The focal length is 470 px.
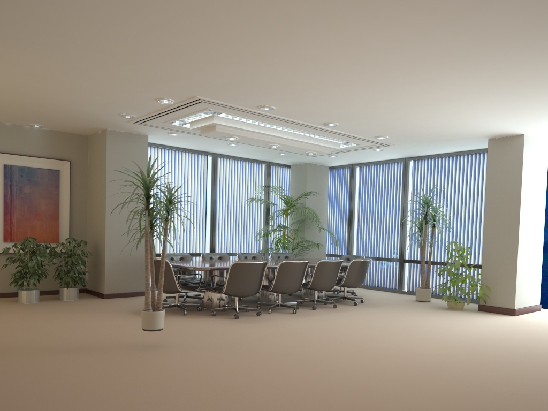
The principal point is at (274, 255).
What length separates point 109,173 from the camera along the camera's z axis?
8.45 m

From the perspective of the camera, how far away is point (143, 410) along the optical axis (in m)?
3.33

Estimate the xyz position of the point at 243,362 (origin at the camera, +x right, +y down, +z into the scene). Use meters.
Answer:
(-0.30, 1.05, 4.64)

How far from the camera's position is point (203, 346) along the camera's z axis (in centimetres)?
522

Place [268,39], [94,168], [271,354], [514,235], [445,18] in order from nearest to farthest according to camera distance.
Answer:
[445,18], [268,39], [271,354], [514,235], [94,168]

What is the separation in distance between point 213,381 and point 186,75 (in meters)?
3.44

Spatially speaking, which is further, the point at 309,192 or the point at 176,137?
the point at 309,192

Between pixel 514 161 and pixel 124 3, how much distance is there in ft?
22.1

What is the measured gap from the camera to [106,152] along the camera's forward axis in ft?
27.5

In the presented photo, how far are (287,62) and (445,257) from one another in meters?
6.48

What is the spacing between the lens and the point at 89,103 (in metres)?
6.73

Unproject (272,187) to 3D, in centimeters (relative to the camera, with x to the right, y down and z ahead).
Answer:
(-5, -166, 1147)

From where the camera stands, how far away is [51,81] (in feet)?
18.9

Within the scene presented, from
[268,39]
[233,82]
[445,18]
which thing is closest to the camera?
[445,18]

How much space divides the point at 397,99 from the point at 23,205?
6.55m

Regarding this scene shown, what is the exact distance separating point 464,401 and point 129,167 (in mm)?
7055

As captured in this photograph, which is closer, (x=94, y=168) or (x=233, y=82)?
(x=233, y=82)

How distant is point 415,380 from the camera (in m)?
4.20

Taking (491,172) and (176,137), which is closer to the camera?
(491,172)

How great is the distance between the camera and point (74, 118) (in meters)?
7.64

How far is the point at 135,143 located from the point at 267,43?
502 cm

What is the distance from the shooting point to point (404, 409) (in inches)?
137

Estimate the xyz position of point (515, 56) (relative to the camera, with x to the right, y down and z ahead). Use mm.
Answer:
(2329, -1915, 4548)
